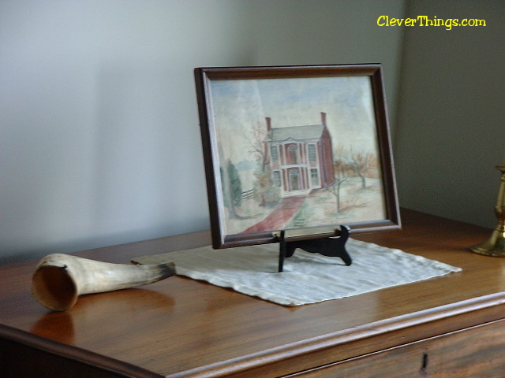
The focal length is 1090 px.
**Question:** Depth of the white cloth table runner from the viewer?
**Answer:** 1.67 m.

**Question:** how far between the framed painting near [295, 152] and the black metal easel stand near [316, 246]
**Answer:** 0.15 m.

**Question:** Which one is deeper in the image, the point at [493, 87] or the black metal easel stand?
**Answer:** The point at [493, 87].

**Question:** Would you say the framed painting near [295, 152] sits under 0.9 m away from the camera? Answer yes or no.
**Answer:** No.

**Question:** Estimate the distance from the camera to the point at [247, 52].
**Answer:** 1.95 m.

